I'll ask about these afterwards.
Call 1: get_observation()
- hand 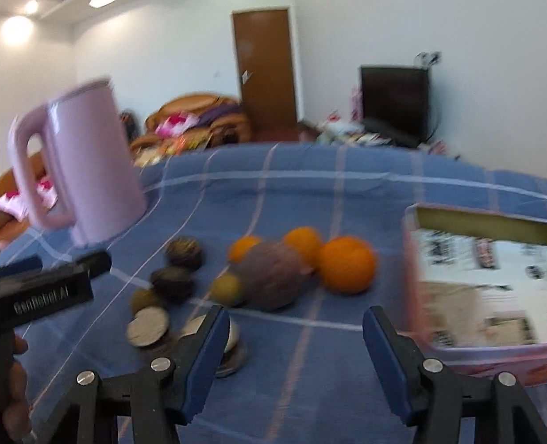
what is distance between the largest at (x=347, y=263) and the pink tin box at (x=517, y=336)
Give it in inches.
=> about 6 in
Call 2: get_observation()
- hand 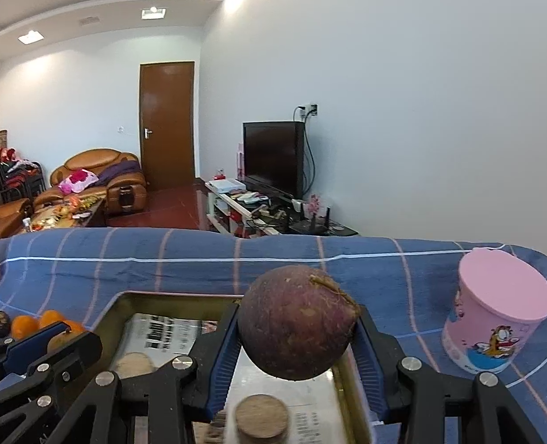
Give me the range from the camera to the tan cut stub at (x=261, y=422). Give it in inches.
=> about 5 in
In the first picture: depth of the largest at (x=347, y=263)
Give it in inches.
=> about 7 in
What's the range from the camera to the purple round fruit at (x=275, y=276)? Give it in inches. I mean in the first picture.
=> about 7 in
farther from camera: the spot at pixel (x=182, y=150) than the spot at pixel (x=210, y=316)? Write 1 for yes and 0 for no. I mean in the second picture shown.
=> 1
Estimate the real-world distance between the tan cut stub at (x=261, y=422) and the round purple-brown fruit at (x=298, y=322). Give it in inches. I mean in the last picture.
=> about 4 in
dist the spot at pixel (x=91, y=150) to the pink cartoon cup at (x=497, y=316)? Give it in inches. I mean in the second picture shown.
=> about 170 in
